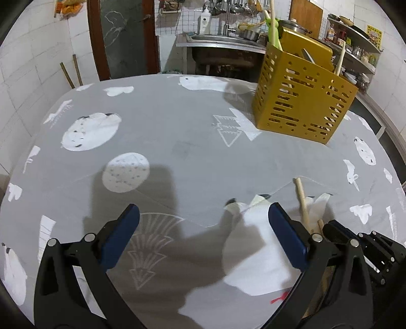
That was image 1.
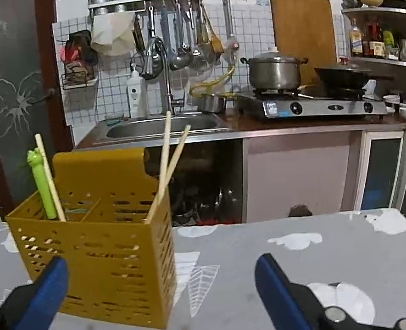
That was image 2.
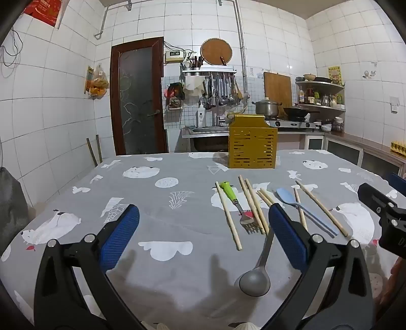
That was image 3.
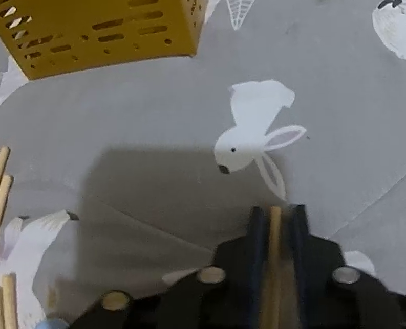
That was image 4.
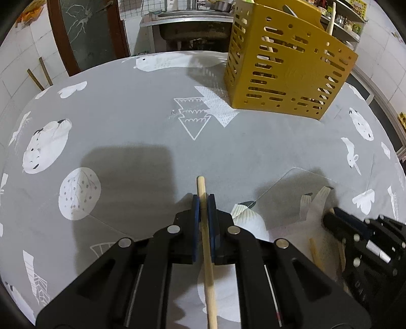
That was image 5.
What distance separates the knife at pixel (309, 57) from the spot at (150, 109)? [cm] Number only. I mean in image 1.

27.3

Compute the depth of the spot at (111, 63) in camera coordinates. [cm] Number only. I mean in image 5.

22.9

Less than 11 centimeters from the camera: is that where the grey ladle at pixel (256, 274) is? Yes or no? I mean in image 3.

no

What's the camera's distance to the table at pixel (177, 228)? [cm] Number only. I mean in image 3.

23.3

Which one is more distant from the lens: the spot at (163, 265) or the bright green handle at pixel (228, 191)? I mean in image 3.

bright green handle at pixel (228, 191)

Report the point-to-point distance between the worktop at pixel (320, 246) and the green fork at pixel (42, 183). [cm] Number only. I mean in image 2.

36.3

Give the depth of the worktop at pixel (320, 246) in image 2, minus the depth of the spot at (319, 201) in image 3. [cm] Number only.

9.6

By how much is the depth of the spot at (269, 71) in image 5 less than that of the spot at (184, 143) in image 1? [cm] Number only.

6.7

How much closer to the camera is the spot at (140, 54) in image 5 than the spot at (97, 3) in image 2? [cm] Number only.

29.9

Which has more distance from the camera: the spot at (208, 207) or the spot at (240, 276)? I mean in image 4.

spot at (208, 207)

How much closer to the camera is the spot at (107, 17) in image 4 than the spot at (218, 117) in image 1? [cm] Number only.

6.3

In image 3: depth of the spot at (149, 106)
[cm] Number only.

159.8

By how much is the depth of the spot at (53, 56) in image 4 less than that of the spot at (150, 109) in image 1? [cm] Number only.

4.0

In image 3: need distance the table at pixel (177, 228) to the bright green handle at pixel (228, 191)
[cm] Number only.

14.7

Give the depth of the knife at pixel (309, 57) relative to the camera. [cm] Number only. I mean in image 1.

15.5

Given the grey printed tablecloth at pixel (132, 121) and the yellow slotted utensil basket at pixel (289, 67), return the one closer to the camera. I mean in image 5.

yellow slotted utensil basket

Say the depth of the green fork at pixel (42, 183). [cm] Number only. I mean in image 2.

27.4

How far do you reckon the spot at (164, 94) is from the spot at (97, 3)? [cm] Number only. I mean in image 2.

60.7

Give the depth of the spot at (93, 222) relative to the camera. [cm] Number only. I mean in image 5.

10.6

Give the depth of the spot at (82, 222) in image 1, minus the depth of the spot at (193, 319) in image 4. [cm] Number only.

5.6

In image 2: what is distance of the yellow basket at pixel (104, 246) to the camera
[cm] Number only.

21.9

